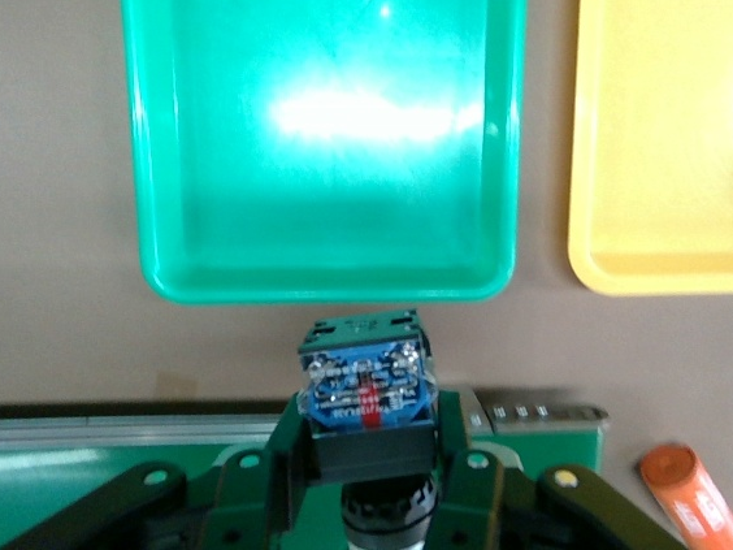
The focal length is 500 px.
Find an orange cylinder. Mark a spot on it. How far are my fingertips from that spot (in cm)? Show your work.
Where the fingertips would meet: at (379, 423), depth ≈ 16.4 cm
Orange cylinder: at (692, 497), depth ≈ 38.0 cm
Forward = object depth - fingertip depth = 38.0 - 16.4 = 21.6 cm
Right of the fingertips ≈ 22.4 cm
Down from the fingertips ≈ 13.6 cm
Straight-line distance = sqrt(forward^2 + right^2 + down^2) = sqrt(21.6^2 + 22.4^2 + 13.6^2) = 34.0 cm
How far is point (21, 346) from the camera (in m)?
0.36
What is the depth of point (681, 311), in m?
0.40
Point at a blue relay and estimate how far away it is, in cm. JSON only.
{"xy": [363, 373], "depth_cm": 13.9}
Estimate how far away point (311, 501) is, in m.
0.32
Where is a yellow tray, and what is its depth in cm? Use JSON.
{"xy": [684, 121], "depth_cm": 36.8}
